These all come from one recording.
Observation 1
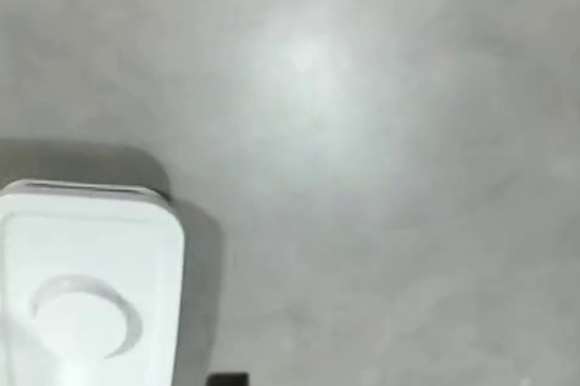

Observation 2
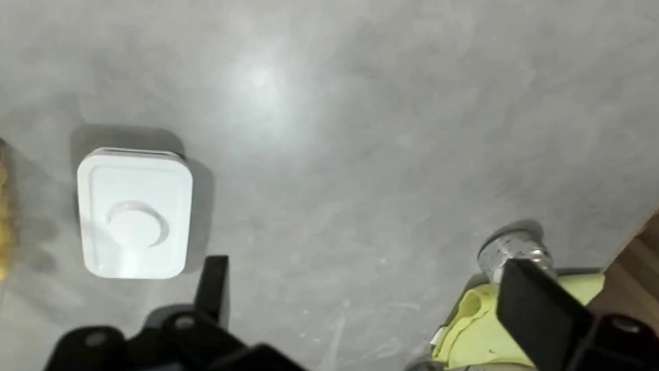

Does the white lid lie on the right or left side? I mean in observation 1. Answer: left
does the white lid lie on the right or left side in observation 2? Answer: left
